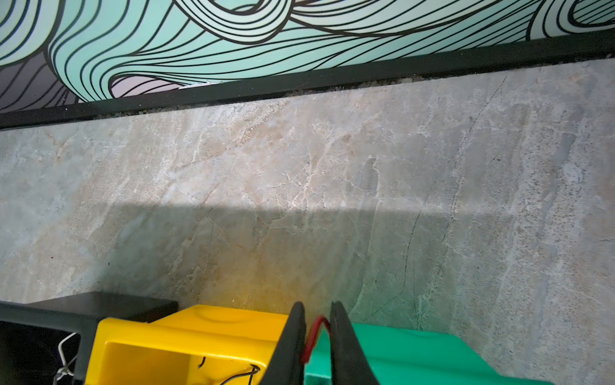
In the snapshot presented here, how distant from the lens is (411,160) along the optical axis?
0.198 m

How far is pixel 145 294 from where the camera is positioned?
216 mm

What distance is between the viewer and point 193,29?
0.217 m

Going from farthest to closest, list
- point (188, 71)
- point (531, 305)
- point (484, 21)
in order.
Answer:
point (188, 71) > point (484, 21) > point (531, 305)

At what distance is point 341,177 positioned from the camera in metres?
0.206

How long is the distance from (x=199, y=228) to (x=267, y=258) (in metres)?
0.080

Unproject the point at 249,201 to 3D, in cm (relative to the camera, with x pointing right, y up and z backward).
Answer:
(-6.7, -1.2, -21.7)

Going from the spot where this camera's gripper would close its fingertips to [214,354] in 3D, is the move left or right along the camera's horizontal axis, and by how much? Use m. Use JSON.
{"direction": "left", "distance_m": 0.055}

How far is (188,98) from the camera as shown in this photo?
0.885 ft

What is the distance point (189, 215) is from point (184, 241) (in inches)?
0.98

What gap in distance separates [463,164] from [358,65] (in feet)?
0.492

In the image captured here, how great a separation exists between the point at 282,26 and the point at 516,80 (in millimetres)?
225

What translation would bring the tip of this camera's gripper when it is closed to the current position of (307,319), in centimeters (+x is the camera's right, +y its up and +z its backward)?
(-0.6, -5.4, -9.1)

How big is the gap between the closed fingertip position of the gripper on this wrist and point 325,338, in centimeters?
4.8

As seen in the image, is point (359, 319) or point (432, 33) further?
point (432, 33)

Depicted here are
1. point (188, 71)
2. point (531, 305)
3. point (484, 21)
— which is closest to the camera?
point (531, 305)

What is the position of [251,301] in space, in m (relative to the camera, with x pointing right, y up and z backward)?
(-0.059, -0.095, -0.196)

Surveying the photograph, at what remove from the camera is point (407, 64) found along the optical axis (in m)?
0.237

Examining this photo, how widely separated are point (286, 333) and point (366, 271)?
4.95 inches

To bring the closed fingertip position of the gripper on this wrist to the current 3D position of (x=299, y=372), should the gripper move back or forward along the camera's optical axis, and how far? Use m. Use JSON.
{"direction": "back", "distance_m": 0.031}

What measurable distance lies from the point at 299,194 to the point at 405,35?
0.616 ft

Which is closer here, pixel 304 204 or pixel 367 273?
pixel 367 273

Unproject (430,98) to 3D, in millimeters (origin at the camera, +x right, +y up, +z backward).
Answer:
(109, 82, -208)

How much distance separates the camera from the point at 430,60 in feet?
0.768

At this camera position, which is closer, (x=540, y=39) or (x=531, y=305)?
(x=531, y=305)

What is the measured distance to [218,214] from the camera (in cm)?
22.0

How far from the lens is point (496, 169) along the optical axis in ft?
0.607
